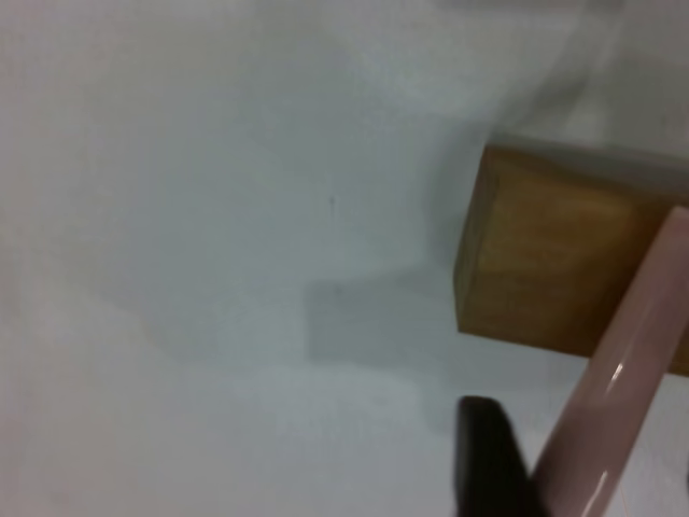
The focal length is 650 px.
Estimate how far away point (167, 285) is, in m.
0.158
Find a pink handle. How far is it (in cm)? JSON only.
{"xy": [619, 397], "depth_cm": 11.1}
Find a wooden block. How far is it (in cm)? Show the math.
Position in the image: (561, 264)
Opposite edges: (528, 345), (579, 175)
Apparent span = √((579 − 528)² + (345 − 175)²) = 177 px
Actual span ≈ 3.3 cm
Depth = focal length × actual span ÷ apparent span = 650 × 3.3 ÷ 177 = 12.1 cm
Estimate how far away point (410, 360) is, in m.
0.156
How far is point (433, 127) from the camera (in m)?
0.136
